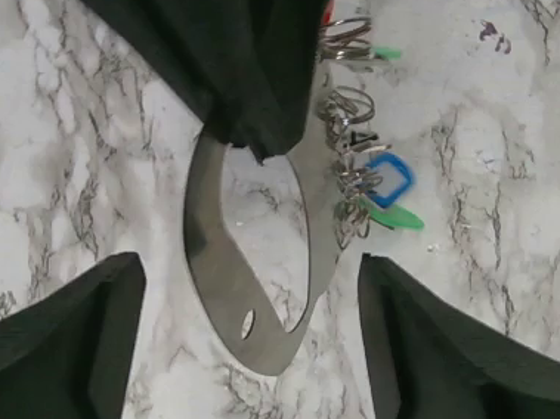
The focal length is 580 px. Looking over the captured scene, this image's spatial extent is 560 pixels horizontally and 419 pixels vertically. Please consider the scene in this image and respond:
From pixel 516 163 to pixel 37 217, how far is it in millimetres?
265

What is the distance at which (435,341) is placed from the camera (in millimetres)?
90

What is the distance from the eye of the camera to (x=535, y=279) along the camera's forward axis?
0.322 metres

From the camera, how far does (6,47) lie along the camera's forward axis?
30.9cm

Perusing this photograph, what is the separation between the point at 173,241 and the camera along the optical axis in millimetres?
323

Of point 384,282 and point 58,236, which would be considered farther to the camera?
point 58,236

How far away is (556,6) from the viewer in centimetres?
30.0

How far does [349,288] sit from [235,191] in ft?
0.274

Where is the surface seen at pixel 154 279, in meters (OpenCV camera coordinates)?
(-0.071, 0.039, 0.327)

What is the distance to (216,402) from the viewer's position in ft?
1.106

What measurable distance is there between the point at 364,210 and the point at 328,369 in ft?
0.308

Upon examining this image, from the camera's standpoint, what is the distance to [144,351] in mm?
334

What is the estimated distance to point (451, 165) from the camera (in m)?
0.313

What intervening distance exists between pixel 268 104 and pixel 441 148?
0.221m

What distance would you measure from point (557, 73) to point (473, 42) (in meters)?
0.048

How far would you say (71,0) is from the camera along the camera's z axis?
1.000ft

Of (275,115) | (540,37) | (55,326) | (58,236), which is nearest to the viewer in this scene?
(55,326)

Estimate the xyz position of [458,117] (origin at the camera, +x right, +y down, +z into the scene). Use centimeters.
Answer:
(9.6, -4.9, 30.9)

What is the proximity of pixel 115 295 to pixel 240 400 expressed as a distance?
0.228 m

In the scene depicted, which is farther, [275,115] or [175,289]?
[175,289]

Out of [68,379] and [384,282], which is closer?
[68,379]

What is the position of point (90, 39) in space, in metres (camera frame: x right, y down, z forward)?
(-0.102, -0.092, 0.307)

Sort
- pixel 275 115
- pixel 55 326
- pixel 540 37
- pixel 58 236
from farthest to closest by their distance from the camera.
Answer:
pixel 58 236 > pixel 540 37 > pixel 275 115 > pixel 55 326
